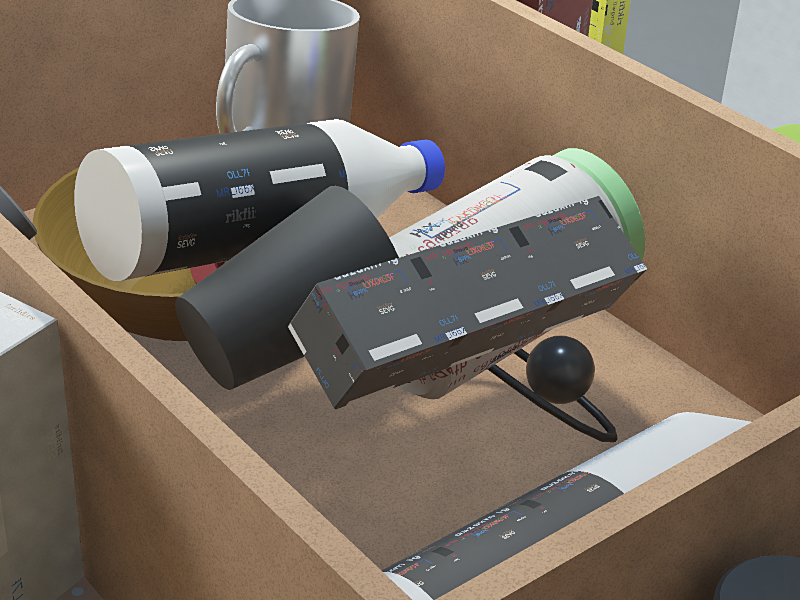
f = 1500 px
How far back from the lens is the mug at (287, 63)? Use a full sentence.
Looking through the camera, the mug at (287, 63) is about 37 inches away.
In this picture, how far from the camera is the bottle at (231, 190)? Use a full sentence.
Seen from the camera, the bottle at (231, 190) lies at a depth of 30 inches.
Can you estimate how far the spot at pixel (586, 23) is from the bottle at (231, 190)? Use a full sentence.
The straight-line distance between the bottle at (231, 190) and the spot at pixel (586, 23) is 19 inches.
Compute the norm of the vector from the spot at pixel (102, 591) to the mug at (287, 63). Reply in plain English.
Straight-line distance, the spot at pixel (102, 591) to the mug at (287, 63): 14 inches.
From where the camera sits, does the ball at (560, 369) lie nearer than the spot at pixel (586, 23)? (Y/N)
Y
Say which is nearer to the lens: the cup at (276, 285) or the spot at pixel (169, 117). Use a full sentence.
Between the cup at (276, 285) and the spot at pixel (169, 117), the one that comes first in depth is the cup at (276, 285).
